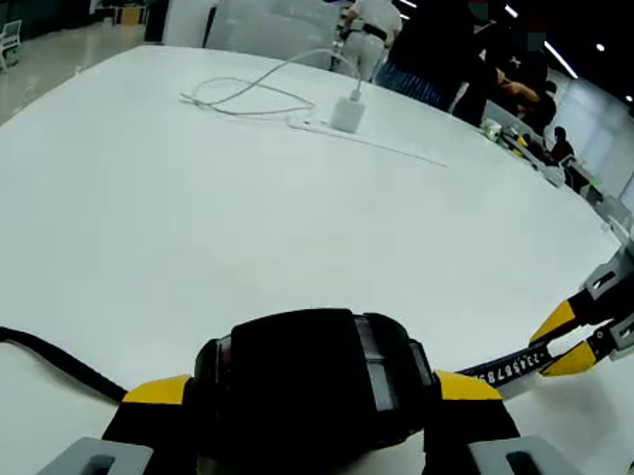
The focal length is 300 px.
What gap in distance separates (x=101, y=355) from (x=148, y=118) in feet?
1.020

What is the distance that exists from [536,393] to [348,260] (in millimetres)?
207

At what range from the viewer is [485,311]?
0.237 m

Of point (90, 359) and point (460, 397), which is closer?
point (460, 397)

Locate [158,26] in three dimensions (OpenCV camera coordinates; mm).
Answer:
(-2421, -3222, 3247)

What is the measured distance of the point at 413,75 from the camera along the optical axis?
3.433 ft

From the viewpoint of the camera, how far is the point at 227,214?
23.1 centimetres

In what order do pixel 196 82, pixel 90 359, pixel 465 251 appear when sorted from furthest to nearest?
pixel 196 82 → pixel 465 251 → pixel 90 359

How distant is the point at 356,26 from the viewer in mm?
2208

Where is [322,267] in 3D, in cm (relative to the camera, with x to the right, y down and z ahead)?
(0.4, 2.2, 22.1)

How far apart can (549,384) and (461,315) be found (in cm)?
12.1

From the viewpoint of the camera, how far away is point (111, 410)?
102 mm

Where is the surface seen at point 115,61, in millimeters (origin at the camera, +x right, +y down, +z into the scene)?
(-481, -421, 504)

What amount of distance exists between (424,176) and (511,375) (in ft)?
1.052

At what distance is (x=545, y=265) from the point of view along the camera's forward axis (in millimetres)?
354

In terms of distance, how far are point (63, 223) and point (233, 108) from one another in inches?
12.04

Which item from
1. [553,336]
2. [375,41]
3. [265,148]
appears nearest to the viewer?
[553,336]

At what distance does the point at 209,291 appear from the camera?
175 mm

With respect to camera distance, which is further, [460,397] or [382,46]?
[382,46]

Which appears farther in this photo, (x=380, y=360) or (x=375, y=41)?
(x=375, y=41)

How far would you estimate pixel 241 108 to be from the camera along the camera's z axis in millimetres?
413

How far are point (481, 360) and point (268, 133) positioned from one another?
1.132 feet

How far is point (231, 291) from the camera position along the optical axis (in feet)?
0.593
